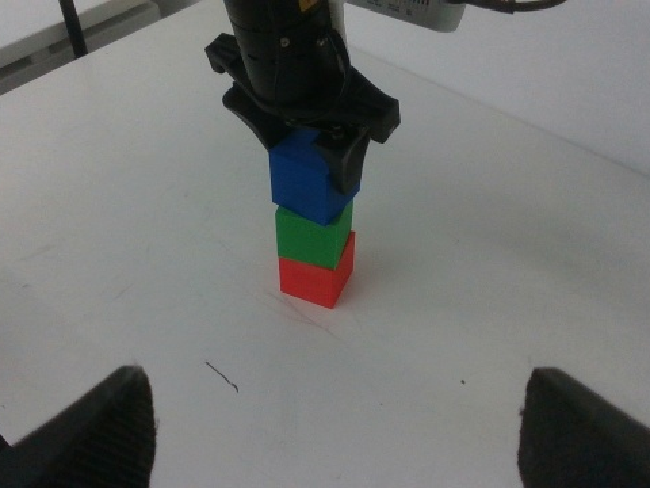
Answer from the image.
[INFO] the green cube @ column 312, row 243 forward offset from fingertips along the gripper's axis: 34 cm
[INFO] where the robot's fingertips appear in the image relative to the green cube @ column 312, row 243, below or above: below
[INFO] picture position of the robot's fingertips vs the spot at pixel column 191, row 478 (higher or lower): higher
